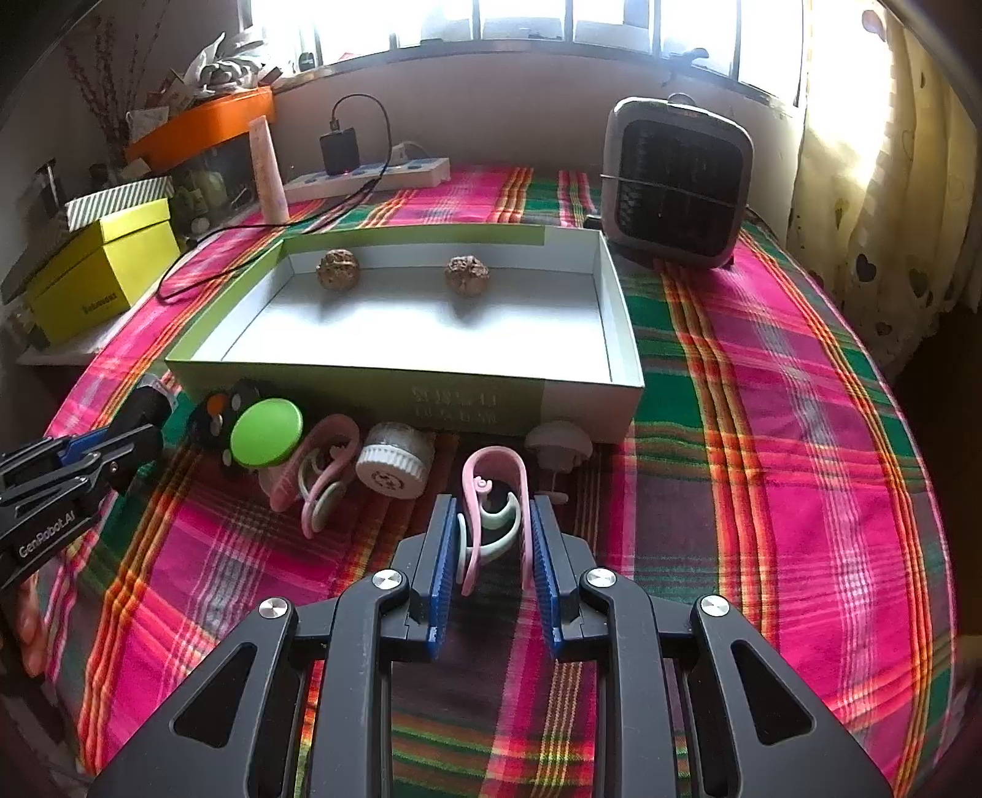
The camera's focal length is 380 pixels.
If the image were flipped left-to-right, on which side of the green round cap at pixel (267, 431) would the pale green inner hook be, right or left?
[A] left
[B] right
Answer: [A]
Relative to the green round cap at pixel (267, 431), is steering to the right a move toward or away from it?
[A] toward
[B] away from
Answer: [B]
